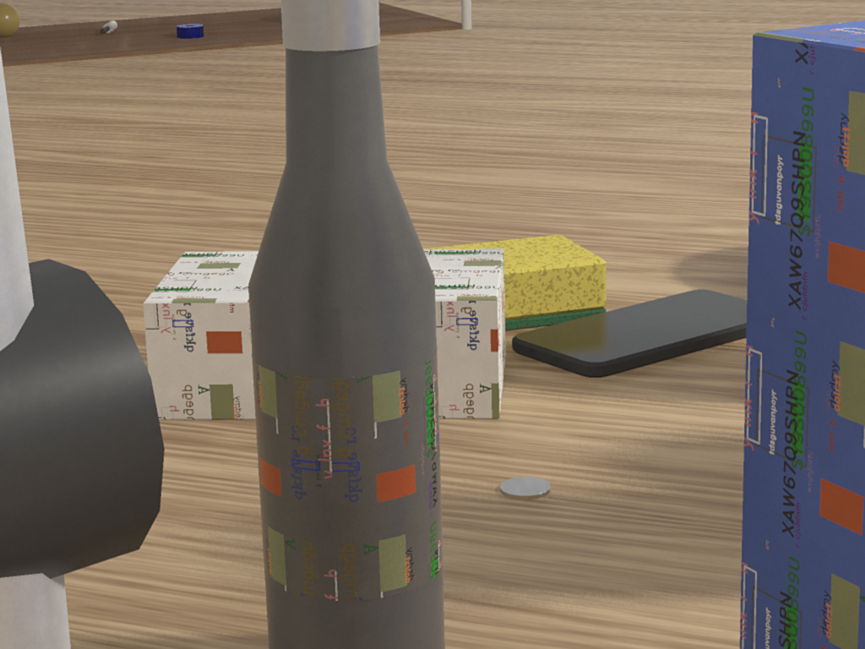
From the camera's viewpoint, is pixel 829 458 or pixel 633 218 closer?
pixel 829 458

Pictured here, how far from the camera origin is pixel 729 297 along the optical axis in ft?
3.412

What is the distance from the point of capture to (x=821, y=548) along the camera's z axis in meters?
0.508

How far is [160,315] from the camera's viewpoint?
0.873m

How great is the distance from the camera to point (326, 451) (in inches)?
22.70

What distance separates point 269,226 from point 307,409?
0.059 meters

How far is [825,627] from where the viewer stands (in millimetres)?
512

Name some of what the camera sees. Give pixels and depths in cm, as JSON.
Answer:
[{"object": "phone", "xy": [638, 334], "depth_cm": 97.7}]

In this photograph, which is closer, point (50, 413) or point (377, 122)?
point (50, 413)

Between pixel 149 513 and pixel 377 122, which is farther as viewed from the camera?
pixel 377 122

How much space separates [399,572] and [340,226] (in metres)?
0.115

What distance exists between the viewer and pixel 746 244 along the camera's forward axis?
1.192 metres

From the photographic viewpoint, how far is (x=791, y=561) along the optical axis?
20.50 inches

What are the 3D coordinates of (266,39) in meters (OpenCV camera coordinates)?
(-0.199, -0.341, 2.204)

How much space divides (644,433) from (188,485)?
21.1cm

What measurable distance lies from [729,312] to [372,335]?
0.480m

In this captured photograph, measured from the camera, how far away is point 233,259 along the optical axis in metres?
0.947

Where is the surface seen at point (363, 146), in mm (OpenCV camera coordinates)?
(-21, -55, 567)
